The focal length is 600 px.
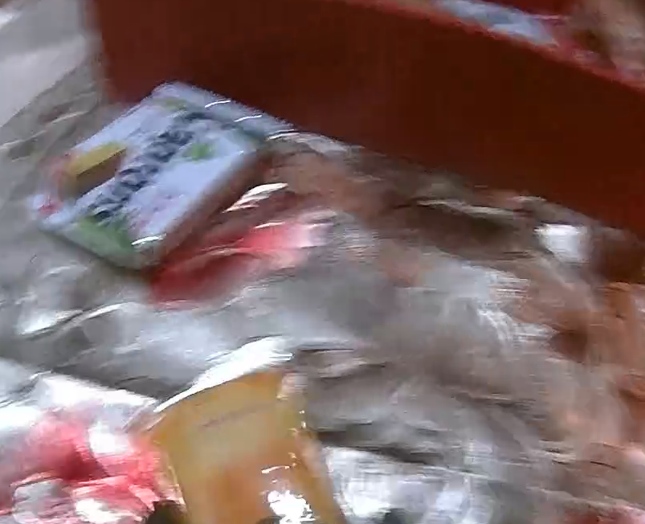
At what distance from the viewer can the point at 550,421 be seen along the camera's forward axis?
17.9cm

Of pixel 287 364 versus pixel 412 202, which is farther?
pixel 412 202

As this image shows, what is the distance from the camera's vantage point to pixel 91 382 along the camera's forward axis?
0.567 feet

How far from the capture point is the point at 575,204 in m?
0.242

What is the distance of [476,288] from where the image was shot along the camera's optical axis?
21.0 cm

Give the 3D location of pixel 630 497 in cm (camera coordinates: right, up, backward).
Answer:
(10.4, -7.2, -16.8)

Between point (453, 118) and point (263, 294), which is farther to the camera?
point (453, 118)

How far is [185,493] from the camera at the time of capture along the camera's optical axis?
0.456 ft

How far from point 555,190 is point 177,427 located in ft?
0.592

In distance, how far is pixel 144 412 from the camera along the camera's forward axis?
0.551 ft

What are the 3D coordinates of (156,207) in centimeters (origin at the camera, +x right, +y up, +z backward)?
(-5.6, 2.0, -19.8)

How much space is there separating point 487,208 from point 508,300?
4.6 cm

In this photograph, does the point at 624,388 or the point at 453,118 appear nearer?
the point at 624,388

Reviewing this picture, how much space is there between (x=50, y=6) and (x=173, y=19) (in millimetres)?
146

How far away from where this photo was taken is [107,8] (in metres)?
0.221

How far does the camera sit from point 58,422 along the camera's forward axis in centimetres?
16.3

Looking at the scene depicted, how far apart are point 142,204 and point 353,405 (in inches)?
3.85

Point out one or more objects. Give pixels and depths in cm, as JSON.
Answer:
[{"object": "orange snack packet", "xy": [260, 489], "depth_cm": 14.1}, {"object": "green wafer pack", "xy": [153, 175], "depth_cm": 20.7}]
